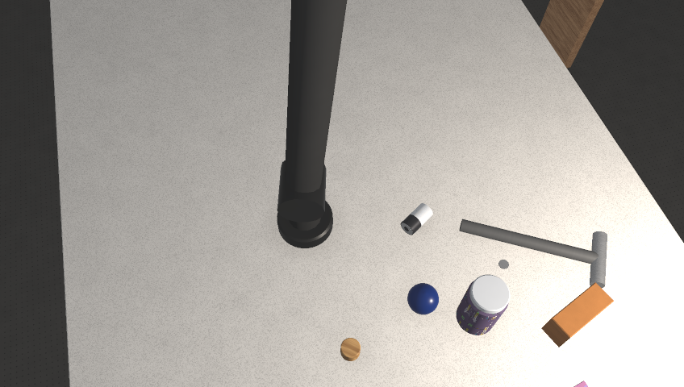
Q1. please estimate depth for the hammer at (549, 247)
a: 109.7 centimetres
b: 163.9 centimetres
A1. a

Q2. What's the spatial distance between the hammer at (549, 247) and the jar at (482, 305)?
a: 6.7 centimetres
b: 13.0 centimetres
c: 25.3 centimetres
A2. c

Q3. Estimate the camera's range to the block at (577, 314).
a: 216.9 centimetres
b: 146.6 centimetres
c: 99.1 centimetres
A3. c

